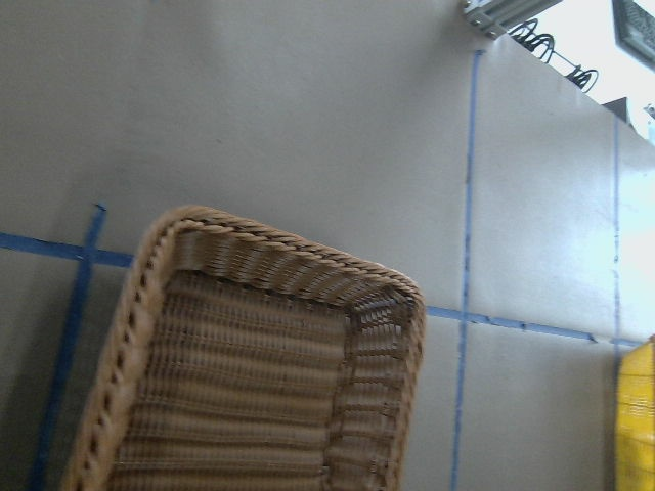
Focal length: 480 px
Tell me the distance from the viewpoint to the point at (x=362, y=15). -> ~0.506 m
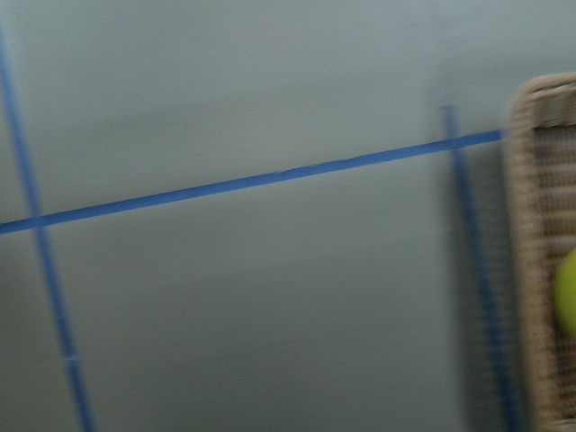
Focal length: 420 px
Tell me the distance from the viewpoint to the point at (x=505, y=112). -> ~0.392 m
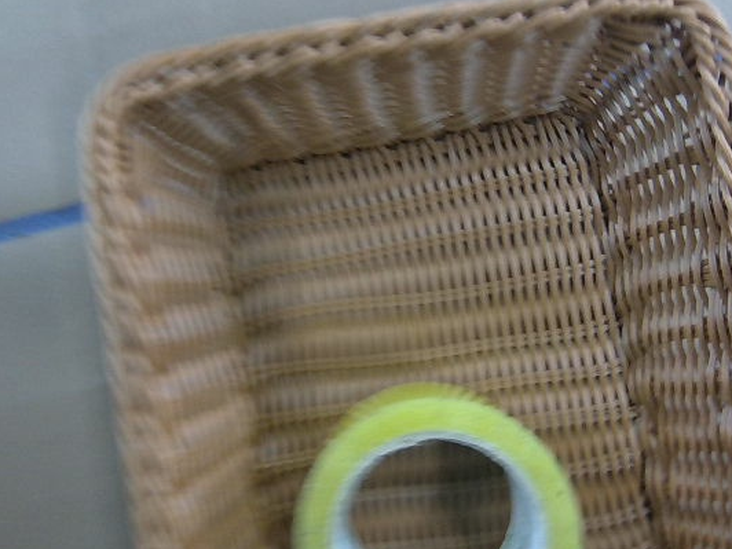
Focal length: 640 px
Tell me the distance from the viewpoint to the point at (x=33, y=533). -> ~0.301 m
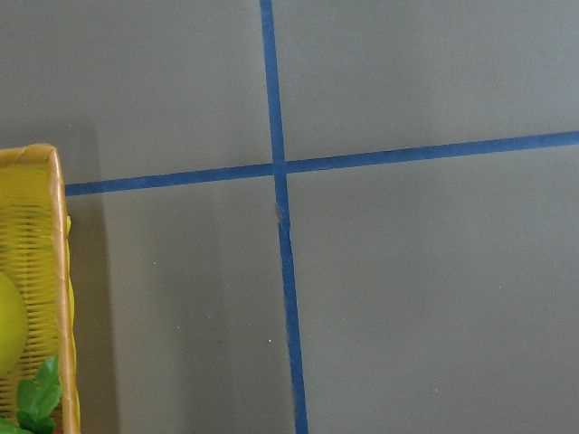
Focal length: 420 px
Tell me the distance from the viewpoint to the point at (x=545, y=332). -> ~0.325 m
